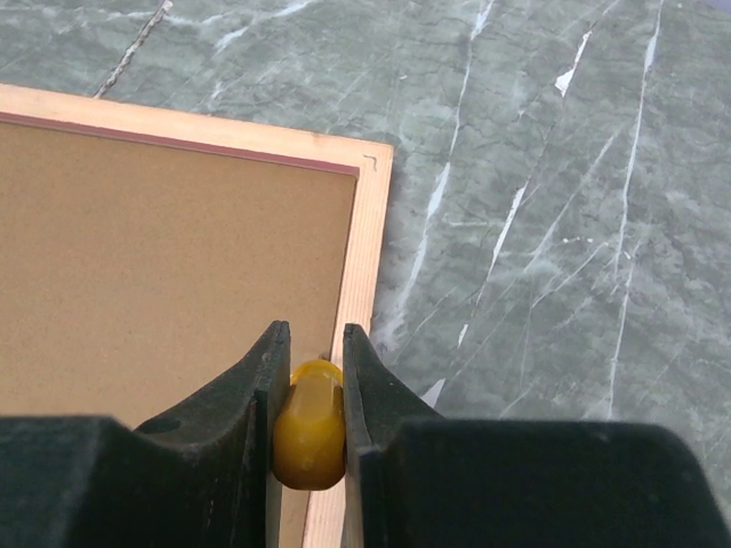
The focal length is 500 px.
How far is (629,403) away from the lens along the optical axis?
0.249 m

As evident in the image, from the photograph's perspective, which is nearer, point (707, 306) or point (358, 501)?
point (358, 501)

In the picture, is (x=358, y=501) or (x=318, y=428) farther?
(x=318, y=428)

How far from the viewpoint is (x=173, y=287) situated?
229mm

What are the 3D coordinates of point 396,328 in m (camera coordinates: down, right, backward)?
(0.027, 0.015, -0.245)

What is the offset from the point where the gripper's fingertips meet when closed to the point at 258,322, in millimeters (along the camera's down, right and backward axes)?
(5, -36, -81)

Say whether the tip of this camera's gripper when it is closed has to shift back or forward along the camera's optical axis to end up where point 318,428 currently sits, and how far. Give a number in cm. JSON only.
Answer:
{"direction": "back", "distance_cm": 5.2}

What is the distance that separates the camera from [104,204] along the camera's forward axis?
23.3 centimetres

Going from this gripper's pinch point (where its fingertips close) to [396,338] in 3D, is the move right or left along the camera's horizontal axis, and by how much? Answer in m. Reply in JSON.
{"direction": "right", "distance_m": 0.030}

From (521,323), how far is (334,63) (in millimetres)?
172

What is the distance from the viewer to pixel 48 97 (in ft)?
0.763

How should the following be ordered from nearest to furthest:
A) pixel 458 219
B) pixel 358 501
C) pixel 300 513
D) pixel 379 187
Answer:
pixel 358 501
pixel 300 513
pixel 379 187
pixel 458 219

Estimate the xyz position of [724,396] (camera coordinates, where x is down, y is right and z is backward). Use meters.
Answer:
(0.061, 0.178, -0.255)

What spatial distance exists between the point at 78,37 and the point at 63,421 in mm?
301

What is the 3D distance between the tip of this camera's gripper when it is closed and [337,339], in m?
0.078

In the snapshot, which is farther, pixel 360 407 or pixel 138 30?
pixel 138 30

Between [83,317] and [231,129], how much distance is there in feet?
0.371

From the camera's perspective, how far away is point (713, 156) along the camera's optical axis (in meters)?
0.284

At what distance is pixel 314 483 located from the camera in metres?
0.096

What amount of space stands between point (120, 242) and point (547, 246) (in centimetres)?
21.4

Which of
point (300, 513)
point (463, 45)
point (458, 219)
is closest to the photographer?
point (300, 513)

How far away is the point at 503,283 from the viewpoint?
10.07 inches

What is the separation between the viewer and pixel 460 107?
275 millimetres

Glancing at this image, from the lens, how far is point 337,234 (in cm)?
24.2

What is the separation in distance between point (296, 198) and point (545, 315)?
0.138 meters

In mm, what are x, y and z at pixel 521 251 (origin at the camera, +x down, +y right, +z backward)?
(-12, 80, -261)

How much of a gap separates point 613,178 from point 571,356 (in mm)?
101
